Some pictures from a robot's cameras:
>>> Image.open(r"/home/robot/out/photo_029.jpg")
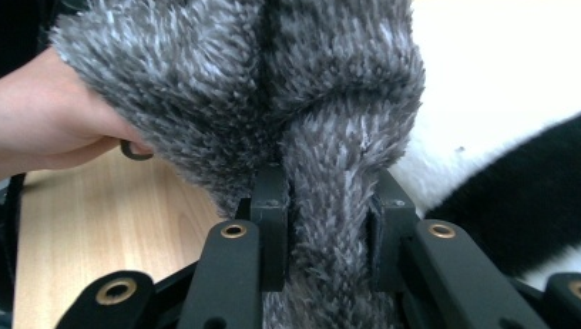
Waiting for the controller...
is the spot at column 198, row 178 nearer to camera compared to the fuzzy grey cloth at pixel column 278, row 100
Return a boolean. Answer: False
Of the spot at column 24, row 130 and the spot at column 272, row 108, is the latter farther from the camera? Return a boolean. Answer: False
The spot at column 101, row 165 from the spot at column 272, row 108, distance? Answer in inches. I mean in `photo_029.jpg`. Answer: I get 9.5 inches.
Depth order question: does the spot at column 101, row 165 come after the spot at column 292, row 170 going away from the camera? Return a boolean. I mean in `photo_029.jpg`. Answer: True
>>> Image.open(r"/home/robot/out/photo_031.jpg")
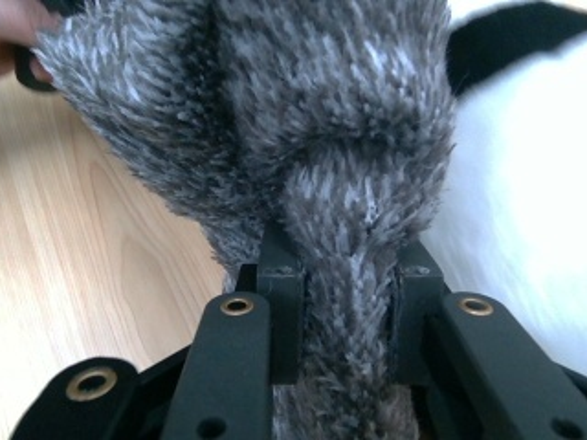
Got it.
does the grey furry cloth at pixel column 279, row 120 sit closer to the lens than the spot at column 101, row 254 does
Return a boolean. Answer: True
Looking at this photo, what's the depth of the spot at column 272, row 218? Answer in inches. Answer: 3.8 inches from the camera.
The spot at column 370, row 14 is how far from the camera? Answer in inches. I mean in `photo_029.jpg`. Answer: Approximately 2.7 inches.
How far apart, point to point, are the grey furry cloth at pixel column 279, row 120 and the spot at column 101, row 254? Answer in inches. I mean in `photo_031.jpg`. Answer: It comes to 6.9 inches.
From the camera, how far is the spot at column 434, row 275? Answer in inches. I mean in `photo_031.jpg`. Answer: 2.9 inches from the camera.
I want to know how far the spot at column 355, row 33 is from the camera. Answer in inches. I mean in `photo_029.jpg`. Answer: The camera is 2.7 inches from the spot at column 355, row 33.
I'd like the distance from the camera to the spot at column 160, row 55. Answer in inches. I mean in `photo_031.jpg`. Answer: Roughly 2.9 inches from the viewpoint.
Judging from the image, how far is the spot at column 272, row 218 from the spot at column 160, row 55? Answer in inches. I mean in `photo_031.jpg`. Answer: Around 1.7 inches, point to point.
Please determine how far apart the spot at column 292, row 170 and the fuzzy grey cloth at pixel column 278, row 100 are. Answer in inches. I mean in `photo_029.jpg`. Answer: That's roughly 0.8 inches.
